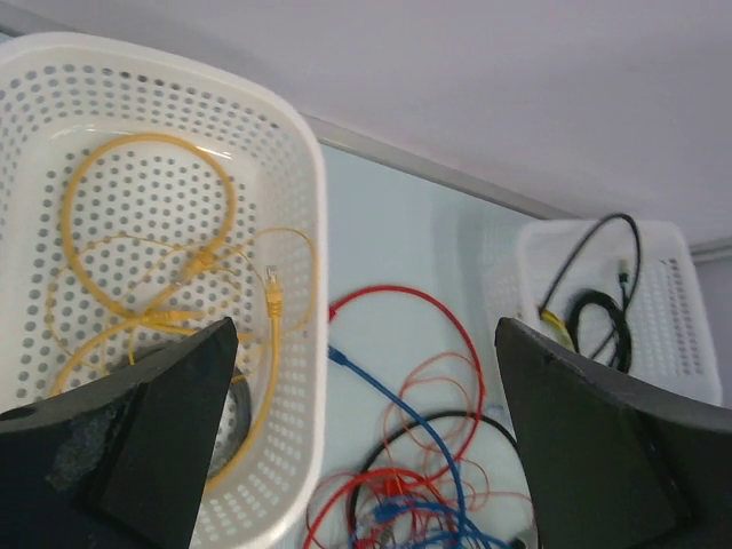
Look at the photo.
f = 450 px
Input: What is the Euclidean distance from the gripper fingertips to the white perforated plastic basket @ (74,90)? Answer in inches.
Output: 12.8
